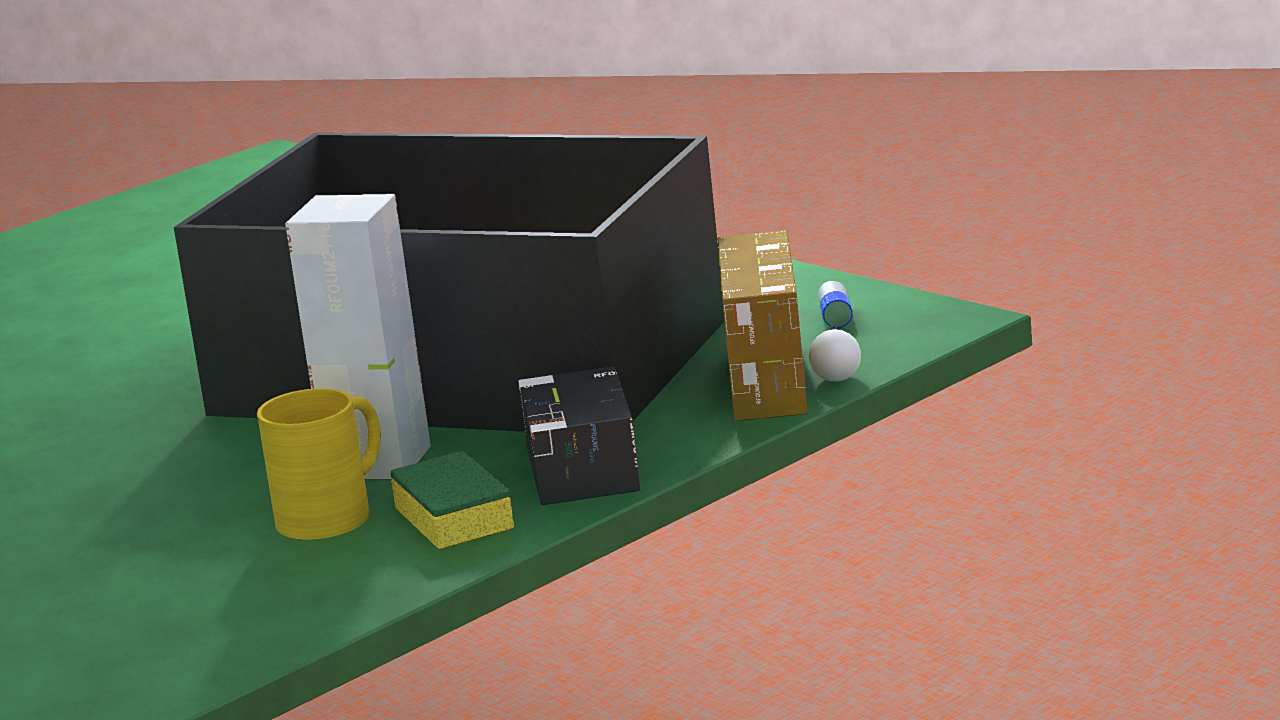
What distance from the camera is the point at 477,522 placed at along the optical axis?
2.165 meters

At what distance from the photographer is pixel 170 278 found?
111.28 inches

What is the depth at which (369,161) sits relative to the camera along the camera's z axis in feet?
8.581

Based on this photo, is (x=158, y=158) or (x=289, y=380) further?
(x=158, y=158)

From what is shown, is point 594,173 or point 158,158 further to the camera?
point 158,158

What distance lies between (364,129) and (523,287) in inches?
142.16

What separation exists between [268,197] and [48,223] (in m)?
0.576

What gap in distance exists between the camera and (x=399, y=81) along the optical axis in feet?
20.303

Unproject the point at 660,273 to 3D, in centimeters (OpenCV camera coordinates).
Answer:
(1.7, -7.2, 240.3)

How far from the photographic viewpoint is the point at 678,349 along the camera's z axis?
8.033 ft

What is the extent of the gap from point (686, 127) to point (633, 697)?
2356 millimetres

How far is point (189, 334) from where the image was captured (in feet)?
8.754

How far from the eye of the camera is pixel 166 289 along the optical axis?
9.174 ft

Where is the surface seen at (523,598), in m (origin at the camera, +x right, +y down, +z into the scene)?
(-0.150, 0.307, 3.736)

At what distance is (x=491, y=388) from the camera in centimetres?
235.7

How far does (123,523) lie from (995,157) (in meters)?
3.205

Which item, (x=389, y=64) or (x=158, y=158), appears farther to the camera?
(x=389, y=64)
